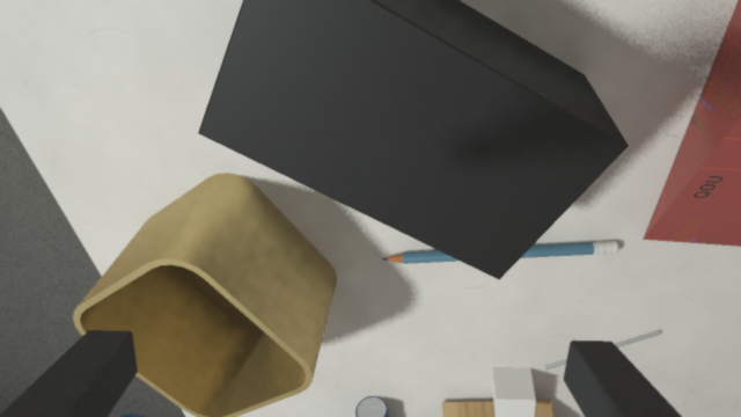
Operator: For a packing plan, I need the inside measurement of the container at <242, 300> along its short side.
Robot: 9.3 cm
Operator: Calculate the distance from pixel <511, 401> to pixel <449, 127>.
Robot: 24.3 cm
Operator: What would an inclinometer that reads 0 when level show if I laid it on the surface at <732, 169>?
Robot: 21 deg
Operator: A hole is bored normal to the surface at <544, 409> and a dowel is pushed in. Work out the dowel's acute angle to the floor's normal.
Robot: 60 deg
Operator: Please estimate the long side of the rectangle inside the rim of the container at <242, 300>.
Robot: 10.6 cm
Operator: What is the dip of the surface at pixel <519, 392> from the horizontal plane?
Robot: 90 deg
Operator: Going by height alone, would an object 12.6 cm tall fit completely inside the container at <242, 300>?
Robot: No
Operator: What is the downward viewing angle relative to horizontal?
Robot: 54 deg
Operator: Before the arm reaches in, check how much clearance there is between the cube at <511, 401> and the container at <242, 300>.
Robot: 13.5 cm
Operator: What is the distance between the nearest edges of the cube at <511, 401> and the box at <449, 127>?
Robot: 15.6 cm
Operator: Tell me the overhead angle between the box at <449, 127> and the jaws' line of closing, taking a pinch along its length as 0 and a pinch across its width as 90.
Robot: 25 deg
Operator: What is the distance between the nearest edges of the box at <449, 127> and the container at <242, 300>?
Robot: 6.6 cm
